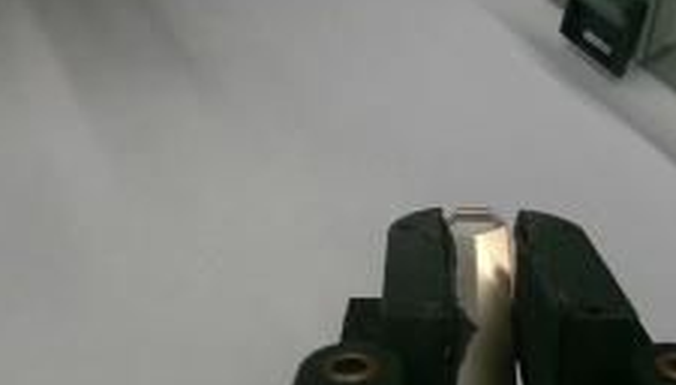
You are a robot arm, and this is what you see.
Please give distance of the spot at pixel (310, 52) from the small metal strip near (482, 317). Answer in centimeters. 15.7 centimetres
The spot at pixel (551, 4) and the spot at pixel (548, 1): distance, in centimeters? 0.2 centimetres
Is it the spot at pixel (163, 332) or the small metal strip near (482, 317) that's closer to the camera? the small metal strip near (482, 317)
